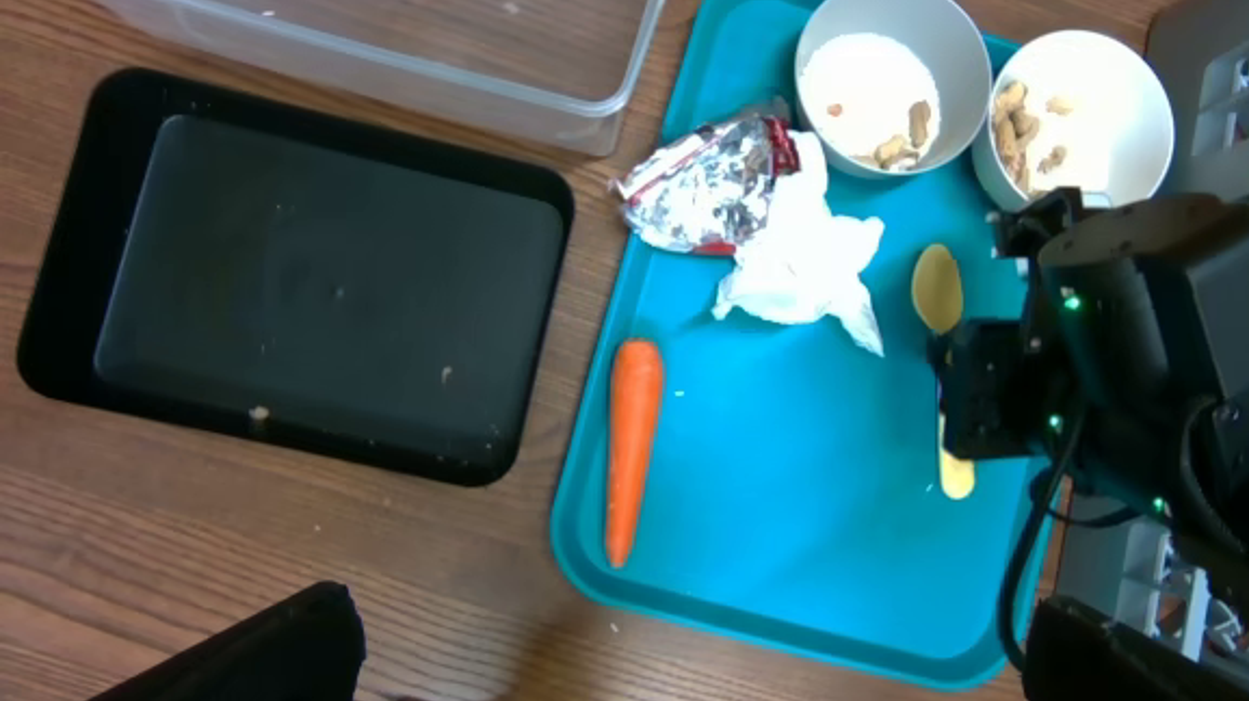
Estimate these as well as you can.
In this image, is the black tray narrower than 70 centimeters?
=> yes
